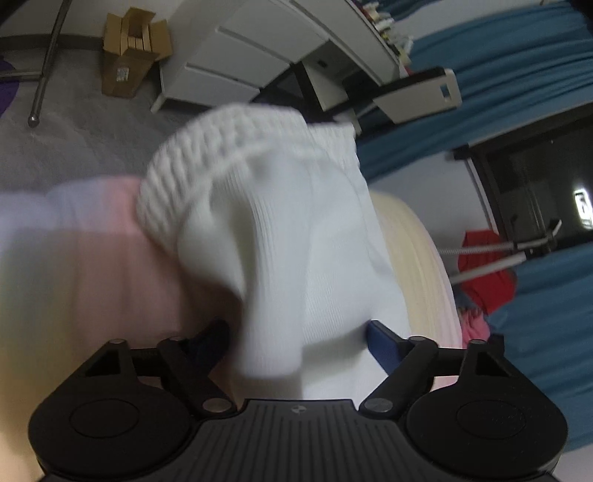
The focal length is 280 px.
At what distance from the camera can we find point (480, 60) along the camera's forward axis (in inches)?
42.80

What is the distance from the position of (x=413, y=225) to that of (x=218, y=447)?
50.1cm

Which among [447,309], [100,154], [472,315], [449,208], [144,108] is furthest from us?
[449,208]

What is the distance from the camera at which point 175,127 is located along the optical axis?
0.92 meters

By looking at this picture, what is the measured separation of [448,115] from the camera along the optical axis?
128.5cm

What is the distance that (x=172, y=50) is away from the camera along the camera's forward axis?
0.66 m

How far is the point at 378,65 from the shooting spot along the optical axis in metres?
0.96

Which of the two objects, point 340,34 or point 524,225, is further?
point 524,225

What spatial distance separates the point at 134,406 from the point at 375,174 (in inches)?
69.32

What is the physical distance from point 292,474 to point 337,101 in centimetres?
140.5

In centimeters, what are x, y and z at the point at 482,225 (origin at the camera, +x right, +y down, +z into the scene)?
(109.1, -19.0, 138.8)

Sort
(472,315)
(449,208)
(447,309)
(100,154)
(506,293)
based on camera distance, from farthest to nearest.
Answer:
1. (449,208)
2. (472,315)
3. (506,293)
4. (100,154)
5. (447,309)

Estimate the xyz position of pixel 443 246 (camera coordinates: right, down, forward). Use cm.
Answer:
(87.8, -6.3, 154.0)

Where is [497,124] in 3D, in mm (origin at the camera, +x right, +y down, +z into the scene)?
(1118, -750, 1135)

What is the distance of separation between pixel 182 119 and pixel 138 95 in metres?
0.22

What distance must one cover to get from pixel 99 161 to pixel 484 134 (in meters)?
1.81

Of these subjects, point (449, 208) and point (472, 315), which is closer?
point (472, 315)

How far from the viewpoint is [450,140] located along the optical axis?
51.93 inches

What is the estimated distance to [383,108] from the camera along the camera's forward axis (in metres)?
1.01

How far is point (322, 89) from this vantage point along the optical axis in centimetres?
109.7

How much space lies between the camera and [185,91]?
0.78 meters

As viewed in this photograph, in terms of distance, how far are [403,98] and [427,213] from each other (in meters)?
0.84

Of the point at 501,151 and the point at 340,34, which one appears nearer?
the point at 340,34
